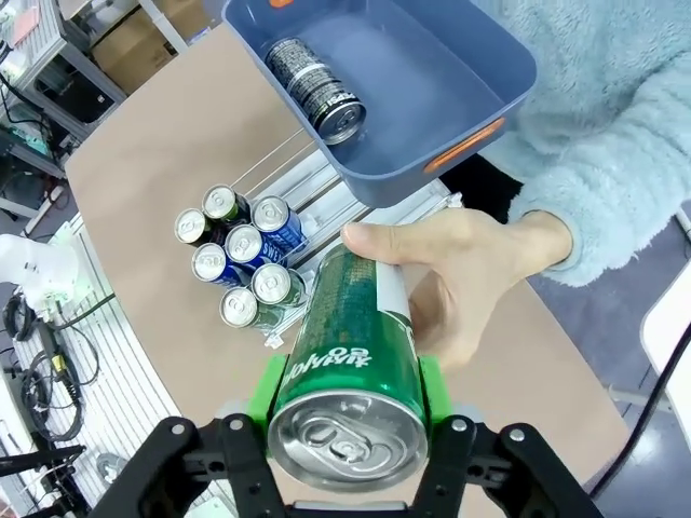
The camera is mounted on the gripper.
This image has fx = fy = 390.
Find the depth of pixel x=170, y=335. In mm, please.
It's roughly 646 millimetres from the lens.

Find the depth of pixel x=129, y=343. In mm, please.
It's roughly 792 millimetres from the lens.

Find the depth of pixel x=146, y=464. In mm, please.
It's roughly 84 millimetres from the lens.

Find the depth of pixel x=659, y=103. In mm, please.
It's roughly 268 millimetres from the lens.

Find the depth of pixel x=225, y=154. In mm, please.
It's roughly 688 millimetres from the lens.

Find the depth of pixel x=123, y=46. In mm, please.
It's roughly 1461 millimetres from the lens.

